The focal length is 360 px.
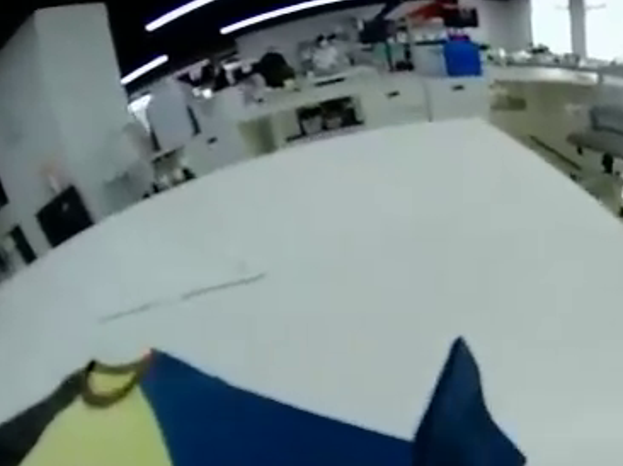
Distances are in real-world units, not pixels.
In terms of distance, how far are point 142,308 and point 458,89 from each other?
2.133 m

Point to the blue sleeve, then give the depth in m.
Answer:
(271, 448), 0.217 m

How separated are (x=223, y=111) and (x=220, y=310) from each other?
2098mm

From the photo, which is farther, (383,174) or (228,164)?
(228,164)

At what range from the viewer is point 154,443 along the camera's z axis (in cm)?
24.5

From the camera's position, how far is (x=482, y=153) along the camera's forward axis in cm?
61.6

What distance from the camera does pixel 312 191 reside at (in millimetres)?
639

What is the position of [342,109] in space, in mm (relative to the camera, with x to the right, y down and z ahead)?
(349, -1702, 4712)

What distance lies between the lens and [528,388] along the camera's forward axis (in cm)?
19.3

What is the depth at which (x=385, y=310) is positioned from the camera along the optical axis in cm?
31.2

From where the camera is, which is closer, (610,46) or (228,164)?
(228,164)

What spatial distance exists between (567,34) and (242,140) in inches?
215.92

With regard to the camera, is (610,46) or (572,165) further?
(610,46)

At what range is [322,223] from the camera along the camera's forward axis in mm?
507

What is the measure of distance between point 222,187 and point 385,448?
0.754 m

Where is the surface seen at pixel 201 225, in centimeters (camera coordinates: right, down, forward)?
(-21.1, -2.2, 67.1)

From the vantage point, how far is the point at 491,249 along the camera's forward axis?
1.143 ft

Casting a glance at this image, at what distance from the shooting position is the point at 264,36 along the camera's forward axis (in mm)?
6111
